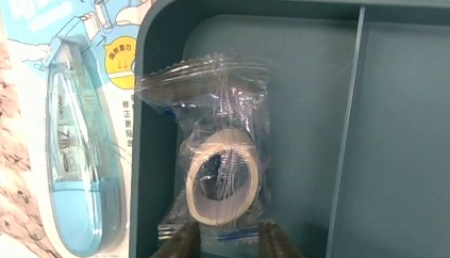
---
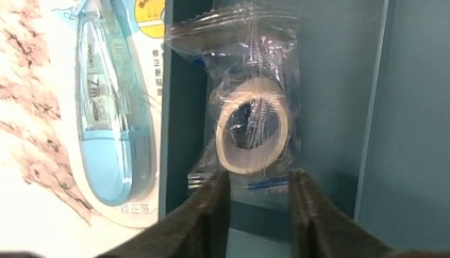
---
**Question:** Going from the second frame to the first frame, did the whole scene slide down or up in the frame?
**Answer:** down

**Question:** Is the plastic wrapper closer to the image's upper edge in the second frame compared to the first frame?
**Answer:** yes

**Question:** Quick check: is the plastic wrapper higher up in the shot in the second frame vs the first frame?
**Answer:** yes

